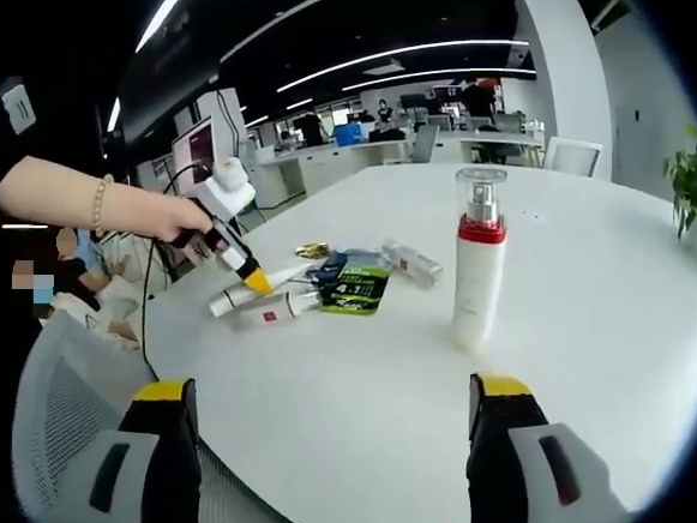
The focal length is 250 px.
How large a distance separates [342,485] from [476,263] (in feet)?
0.653

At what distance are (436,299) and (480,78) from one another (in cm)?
631.4

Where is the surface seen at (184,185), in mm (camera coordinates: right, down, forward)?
(-605, -290, 769)

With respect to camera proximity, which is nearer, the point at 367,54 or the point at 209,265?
the point at 209,265

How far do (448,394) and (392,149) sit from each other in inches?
117.78

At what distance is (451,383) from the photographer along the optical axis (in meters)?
0.199

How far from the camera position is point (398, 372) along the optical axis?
0.224 meters

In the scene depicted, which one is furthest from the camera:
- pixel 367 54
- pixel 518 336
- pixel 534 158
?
pixel 367 54

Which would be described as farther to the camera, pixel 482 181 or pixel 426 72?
pixel 426 72

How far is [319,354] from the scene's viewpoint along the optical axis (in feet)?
0.863

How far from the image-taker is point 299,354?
26.8 cm

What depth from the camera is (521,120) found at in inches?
104.62

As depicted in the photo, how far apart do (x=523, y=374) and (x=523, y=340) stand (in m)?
0.045

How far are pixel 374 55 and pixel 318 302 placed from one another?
539.7 centimetres

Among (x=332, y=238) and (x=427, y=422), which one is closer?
(x=427, y=422)

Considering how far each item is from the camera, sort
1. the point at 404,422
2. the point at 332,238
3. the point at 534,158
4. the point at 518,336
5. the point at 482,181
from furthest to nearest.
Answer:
the point at 534,158, the point at 332,238, the point at 518,336, the point at 404,422, the point at 482,181

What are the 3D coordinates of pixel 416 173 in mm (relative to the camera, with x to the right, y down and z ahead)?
(269, -343, 923)

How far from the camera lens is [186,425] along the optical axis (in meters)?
0.064

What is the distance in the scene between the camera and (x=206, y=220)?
29.6cm

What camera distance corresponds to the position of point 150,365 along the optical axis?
0.905 feet

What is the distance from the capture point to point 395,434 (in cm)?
16.8

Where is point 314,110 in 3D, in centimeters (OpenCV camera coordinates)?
(-69.0, -332.9, 485.6)

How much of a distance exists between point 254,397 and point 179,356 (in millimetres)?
162
